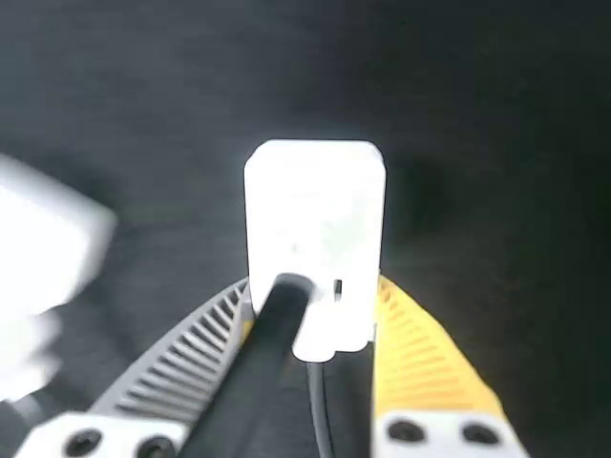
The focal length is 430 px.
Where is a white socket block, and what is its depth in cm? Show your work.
Position in the image: (315, 191)
Edge pixels: (248, 250), (379, 250)
Size in the image = 379 - 248 = 131 px
Physical size ≈ 3.2 cm
Depth = focal length * physical size / size in the image = 430 * 3.2 / 131 = 10.5 cm
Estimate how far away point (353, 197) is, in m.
0.100
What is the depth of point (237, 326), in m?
0.105
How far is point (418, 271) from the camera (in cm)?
14.4
